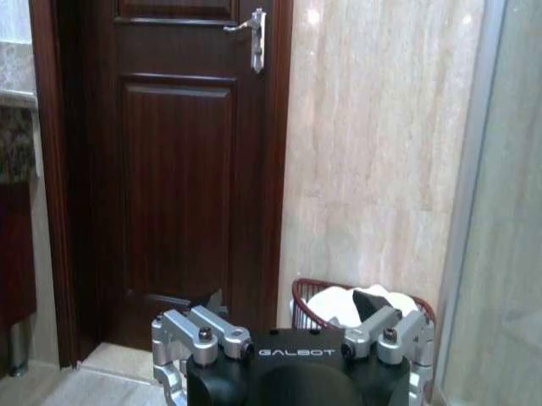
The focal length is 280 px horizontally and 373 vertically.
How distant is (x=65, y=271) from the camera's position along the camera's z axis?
970 mm

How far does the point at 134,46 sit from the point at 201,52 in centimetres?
24.2

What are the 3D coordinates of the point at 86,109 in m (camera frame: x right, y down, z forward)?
(-0.673, -0.268, 0.981)

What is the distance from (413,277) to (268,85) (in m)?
0.604

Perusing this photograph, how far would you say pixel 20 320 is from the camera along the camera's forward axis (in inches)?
37.85

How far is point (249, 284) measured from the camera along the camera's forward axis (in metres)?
1.008

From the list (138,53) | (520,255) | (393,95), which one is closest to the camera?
(520,255)

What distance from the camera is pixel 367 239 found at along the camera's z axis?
815mm

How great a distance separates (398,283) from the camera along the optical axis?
0.818 meters

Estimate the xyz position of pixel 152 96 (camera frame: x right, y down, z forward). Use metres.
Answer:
(-0.424, -0.294, 0.951)

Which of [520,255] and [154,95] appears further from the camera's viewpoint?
[154,95]

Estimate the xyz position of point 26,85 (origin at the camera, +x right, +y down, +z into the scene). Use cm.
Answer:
(-80.1, -29.9, 88.6)

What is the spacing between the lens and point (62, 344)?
1.015 meters

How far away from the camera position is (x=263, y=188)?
0.839m

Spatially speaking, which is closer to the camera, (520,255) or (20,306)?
(520,255)

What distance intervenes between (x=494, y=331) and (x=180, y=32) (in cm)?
111.3

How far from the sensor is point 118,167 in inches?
39.53

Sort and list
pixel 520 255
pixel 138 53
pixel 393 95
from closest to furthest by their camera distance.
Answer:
1. pixel 520 255
2. pixel 393 95
3. pixel 138 53

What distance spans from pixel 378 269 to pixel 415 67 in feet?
1.429

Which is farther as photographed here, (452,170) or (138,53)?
(138,53)

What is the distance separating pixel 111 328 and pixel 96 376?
0.137 m

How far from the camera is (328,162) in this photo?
2.637ft

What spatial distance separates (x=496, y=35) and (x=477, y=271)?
1.517 feet
